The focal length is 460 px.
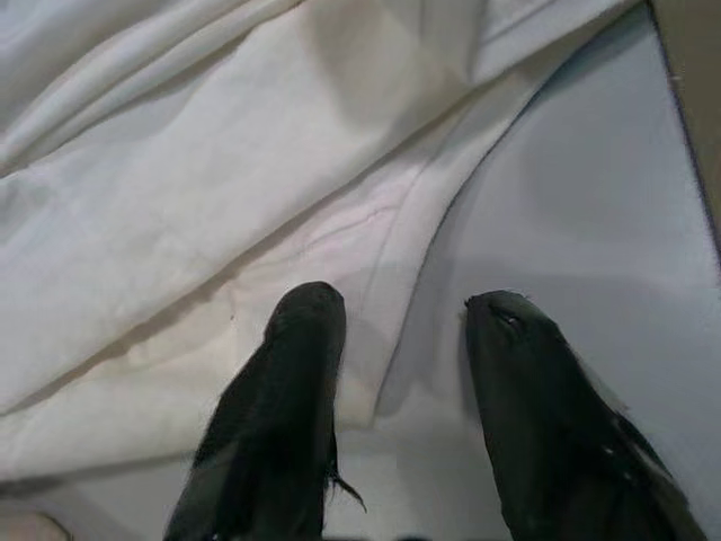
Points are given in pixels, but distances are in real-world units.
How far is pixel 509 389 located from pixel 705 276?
0.05m

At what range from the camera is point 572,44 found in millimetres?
101

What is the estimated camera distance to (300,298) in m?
0.10

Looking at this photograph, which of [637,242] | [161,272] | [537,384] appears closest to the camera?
[537,384]

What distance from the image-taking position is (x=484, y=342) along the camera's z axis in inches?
3.32

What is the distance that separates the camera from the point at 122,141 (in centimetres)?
14.2

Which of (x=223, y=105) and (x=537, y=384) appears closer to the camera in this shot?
(x=537, y=384)

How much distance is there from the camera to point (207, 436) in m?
0.06

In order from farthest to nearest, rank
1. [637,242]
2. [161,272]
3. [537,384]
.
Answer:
[161,272]
[637,242]
[537,384]

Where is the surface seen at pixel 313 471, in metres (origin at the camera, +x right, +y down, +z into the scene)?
(-0.007, 0.029, 0.068)

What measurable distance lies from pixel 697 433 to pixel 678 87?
68 mm

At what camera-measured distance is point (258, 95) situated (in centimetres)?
12.3

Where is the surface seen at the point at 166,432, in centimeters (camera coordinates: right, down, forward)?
(-5.9, 4.8, 13.9)

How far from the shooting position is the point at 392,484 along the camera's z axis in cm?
10.9

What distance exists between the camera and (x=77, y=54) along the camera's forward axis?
5.81 inches

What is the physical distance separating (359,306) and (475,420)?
3.8 cm

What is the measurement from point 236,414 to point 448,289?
2.33 inches

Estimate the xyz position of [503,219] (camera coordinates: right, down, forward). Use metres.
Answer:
(0.032, -0.012, 0.104)

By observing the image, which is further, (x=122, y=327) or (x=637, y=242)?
(x=122, y=327)

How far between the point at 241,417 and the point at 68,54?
146mm

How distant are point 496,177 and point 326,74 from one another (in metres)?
0.05

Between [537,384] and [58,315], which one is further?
[58,315]

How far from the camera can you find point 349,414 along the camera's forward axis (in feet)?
0.38
